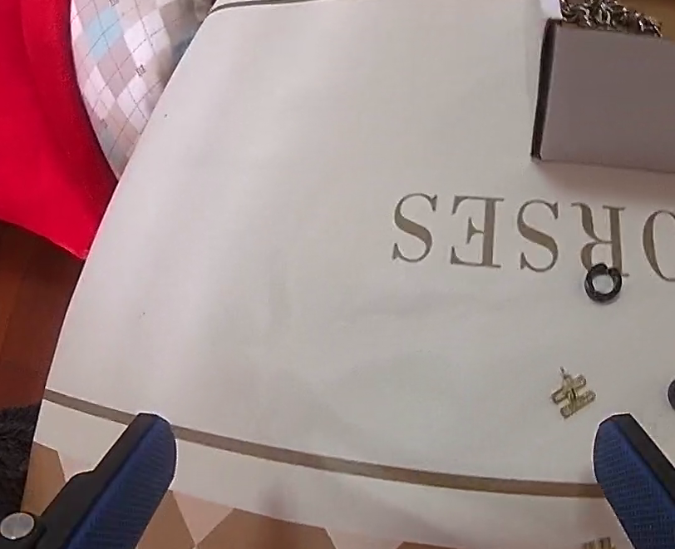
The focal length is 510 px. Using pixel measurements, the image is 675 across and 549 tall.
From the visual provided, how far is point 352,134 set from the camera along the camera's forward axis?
211 mm

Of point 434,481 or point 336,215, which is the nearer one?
point 434,481

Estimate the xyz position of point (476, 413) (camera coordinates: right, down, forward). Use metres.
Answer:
(0.045, 0.046, 0.158)

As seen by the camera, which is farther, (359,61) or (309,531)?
(359,61)

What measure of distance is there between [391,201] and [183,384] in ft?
0.35

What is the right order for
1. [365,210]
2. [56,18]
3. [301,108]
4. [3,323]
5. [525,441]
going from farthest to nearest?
[3,323]
[56,18]
[301,108]
[365,210]
[525,441]

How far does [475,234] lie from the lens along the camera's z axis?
0.594 ft

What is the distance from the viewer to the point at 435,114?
0.672 feet

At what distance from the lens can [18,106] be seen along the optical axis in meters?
0.36

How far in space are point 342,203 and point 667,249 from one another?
0.417 feet

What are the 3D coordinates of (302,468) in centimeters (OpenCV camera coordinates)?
(-1.3, 6.6, 16.6)

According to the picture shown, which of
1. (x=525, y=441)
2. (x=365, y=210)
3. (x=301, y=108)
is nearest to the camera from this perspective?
(x=525, y=441)

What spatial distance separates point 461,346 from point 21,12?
1.225 feet

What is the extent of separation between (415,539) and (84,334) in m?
0.16

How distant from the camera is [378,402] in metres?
0.17

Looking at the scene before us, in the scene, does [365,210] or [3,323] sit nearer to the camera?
[365,210]

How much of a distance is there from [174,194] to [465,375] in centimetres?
14.9

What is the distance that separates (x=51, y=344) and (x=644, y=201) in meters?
0.88

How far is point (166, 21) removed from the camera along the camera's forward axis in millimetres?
296

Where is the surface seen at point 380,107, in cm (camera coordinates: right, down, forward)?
(1.8, -7.2, 21.3)

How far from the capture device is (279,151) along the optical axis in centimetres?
21.7

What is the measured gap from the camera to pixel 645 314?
0.15 metres

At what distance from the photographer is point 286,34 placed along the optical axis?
0.25 m
